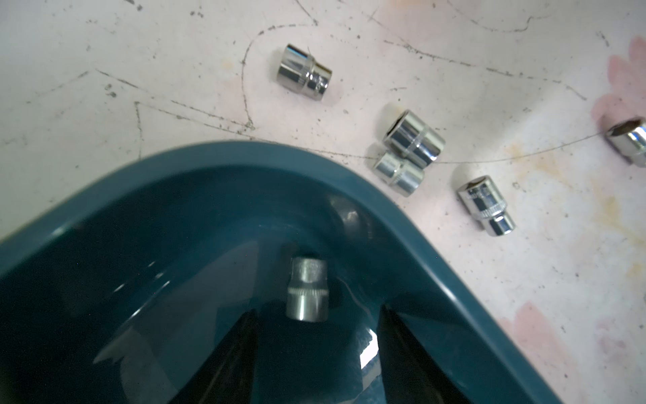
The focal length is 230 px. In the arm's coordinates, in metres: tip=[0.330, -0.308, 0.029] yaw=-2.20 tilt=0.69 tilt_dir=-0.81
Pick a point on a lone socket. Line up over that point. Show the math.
Lone socket: at (308, 292)
Where the gripper would land: (318, 325)
Error right in the picture ≈ -0.004 m
Error up in the picture ≈ 0.013 m
Picture right, in the arm's axes = (cos(yaw), sin(yaw)) = (cos(-2.20), sin(-2.20)) = (-0.589, -0.808)
Picture up, in the arm's axes = (-sin(yaw), cos(yaw)) = (0.808, -0.589)
Move = error right × picture right + error up × picture up = -0.004 × (-0.589, -0.808) + 0.013 × (0.808, -0.589) = (0.013, -0.004) m
Goal = tip + move = (0.330, -0.308) + (0.013, -0.004) = (0.343, -0.312) m
Length of the move = √(0.013² + (-0.004)²) = 0.014 m
Lined up to begin with (within 0.02 m)? 0.014 < 0.02, so yes
